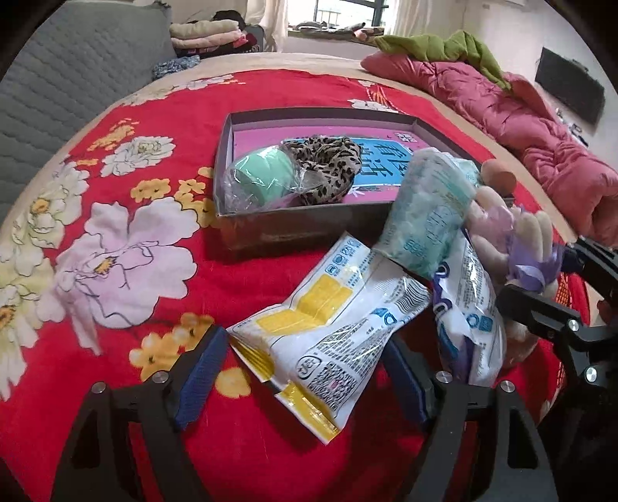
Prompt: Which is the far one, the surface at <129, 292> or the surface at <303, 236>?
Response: The surface at <303, 236>.

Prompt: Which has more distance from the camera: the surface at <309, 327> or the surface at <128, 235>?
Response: The surface at <128, 235>.

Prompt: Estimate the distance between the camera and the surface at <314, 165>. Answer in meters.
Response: 0.180 meters.

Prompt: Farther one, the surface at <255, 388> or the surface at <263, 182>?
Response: The surface at <263, 182>.

